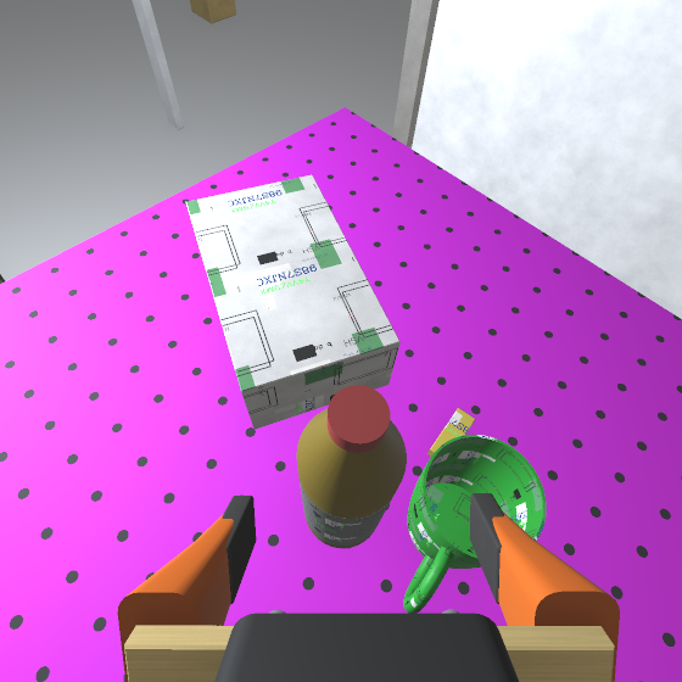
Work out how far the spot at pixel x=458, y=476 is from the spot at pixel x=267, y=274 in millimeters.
242 mm

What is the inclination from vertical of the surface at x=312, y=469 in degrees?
26°

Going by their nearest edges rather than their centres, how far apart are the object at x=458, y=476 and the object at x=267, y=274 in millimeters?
95 mm

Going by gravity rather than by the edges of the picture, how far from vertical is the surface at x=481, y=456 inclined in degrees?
2°

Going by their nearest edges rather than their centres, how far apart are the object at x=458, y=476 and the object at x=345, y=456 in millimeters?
16 mm

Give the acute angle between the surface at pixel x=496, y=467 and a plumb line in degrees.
2°

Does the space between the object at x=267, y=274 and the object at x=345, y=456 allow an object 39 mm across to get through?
Yes

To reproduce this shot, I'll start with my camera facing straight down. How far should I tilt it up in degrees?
32°

